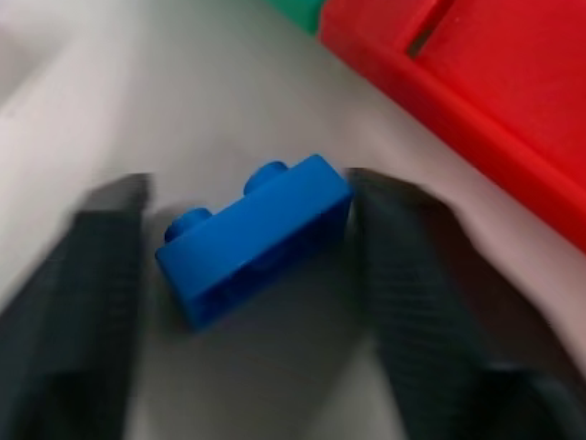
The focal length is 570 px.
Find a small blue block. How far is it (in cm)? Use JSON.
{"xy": [218, 258], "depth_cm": 8.5}
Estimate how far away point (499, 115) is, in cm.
6.9
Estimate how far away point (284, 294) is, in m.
0.097
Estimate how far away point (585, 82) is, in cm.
6.4
